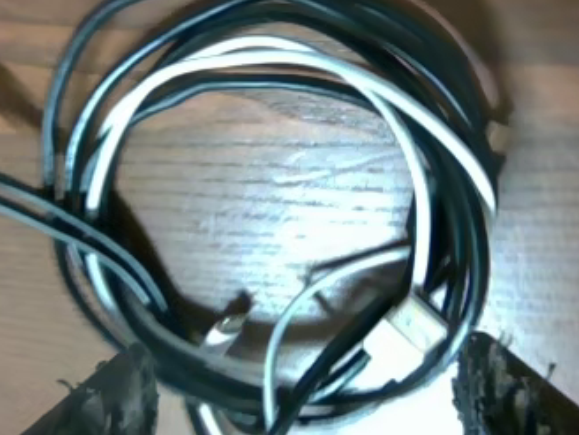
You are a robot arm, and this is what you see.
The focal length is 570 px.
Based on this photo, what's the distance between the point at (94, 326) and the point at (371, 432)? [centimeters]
about 10.5 cm
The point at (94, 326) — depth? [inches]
about 8.3 in
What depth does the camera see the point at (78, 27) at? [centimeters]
about 16.9 cm
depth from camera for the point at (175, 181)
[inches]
about 7.1 in
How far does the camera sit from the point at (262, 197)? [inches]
about 6.9 in
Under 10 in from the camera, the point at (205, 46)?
yes
